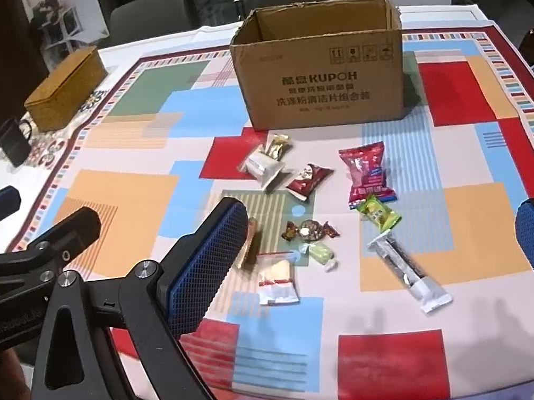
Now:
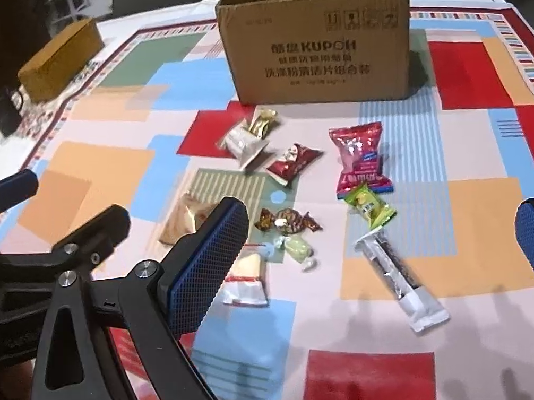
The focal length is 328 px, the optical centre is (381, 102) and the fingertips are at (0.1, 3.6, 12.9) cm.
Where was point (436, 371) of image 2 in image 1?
[444, 344]
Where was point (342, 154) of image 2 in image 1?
[351, 170]
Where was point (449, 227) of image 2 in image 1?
[447, 226]
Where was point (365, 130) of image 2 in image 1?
[370, 149]
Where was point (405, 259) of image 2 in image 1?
[411, 255]
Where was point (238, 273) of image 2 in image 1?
[271, 278]
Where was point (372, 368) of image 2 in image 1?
[392, 346]
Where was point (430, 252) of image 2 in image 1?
[432, 248]
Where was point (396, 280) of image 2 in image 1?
[406, 272]
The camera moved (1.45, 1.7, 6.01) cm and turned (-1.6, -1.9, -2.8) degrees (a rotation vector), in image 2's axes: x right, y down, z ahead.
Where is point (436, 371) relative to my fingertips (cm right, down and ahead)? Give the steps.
Match in image 1: (444, 344)
Lens distortion: too large to triangulate
Depth by eye ≈ 18.7 cm
Right of the camera ≈ 4.2 cm
Down from the camera ≈ 20.7 cm
Offset = (right, down, depth) - fingertips = (4.2, 20.7, 18.7) - (0.1, 3.6, 12.9) = (4.1, 17.1, 5.8) cm
Between the fingers? no
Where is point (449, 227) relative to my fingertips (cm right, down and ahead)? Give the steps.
Match in image 1: (447, 226)
Lens distortion: small
With the camera's turn undone = (447, 226) rotated by (1.6, 1.9, 2.8) degrees = (452, 220)
Shift in y = 220 - 227 = -7 px, too small to triangulate
Depth by eye ≈ 29.4 cm
Right of the camera ≈ 6.5 cm
Down from the camera ≈ 12.0 cm
Offset = (right, down, depth) - fingertips = (6.5, 12.0, 29.4) - (0.1, 3.6, 12.9) = (6.4, 8.4, 16.5) cm
Between the fingers? no
